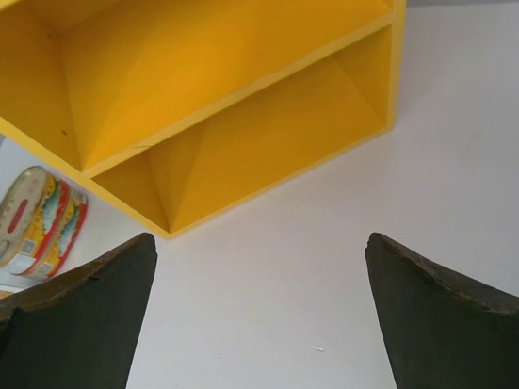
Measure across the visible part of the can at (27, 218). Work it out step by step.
Actual size ~ 13.6 cm
Edge pixels: (0, 267), (53, 175)
Size in pixels = sqrt((53 - 0)**2 + (267 - 175)**2) = 106 px
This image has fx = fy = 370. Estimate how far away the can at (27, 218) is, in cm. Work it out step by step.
Depth = focal length * actual size / size in pixels = 370 * 13.6 / 106 = 47.5 cm
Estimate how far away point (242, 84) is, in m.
0.344
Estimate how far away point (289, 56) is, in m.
0.343
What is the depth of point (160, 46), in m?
0.394
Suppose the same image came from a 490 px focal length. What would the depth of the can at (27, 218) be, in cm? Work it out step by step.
Depth = focal length * actual size / size in pixels = 490 * 13.6 / 106 = 62.9 cm
